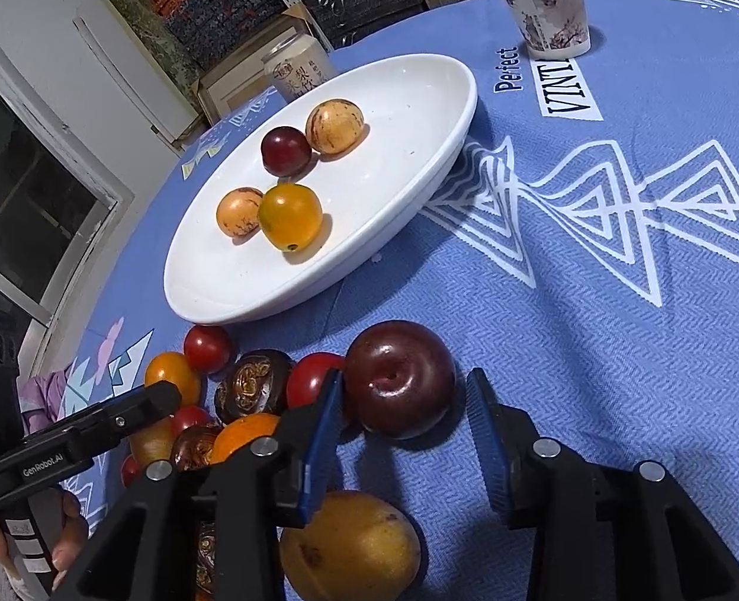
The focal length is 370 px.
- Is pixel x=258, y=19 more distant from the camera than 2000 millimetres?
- No.
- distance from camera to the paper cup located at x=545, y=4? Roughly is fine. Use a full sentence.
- The depth of the paper cup located at x=545, y=4 is 166 millimetres.
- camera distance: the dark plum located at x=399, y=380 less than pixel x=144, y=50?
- Yes.
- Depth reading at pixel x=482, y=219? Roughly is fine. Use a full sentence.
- Seen from the camera, pixel x=482, y=219 lies at a depth of 164 millimetres.
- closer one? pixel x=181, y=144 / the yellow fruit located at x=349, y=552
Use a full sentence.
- Out of pixel x=181, y=144 and the yellow fruit located at x=349, y=552, closest to the camera is the yellow fruit located at x=349, y=552.
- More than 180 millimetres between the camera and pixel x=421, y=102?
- Yes.
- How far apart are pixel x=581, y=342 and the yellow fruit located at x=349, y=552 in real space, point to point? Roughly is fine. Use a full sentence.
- As the crow flies, pixel x=581, y=342 to the yellow fruit located at x=349, y=552 is 97 millimetres.
